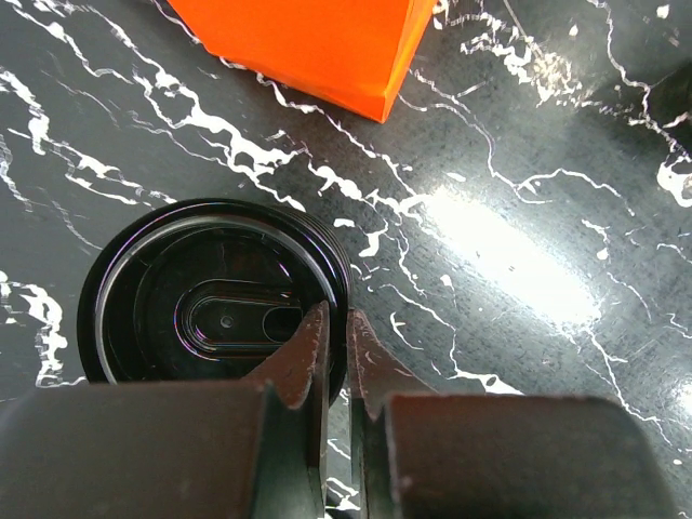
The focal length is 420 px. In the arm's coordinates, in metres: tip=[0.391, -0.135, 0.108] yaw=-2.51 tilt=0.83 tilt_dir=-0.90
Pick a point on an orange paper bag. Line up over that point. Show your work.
Orange paper bag: pixel (342, 51)
Where the gripper would land: (342, 318)
Gap right in the picture ≈ -0.002 m
Gap up in the picture ≈ 0.098 m
Picture right, in the arm's axes = (cos(yaw), sin(yaw)) = (cos(-2.51), sin(-2.51)) = (-0.807, -0.590)
Picture up, in the arm's axes = (-sin(yaw), cos(yaw)) = (0.590, -0.807)
Move = gap right × picture right + gap up × picture up = -0.002 × (-0.807, -0.590) + 0.098 × (0.590, -0.807) = (0.059, -0.078) m
Target = tip + move = (0.391, -0.135) + (0.059, -0.078) = (0.450, -0.213) m
Distance to move = √(0.059² + (-0.078)²) = 0.098 m
Already lined up (within 0.02 m)? 0.098 ≥ 0.02, so no
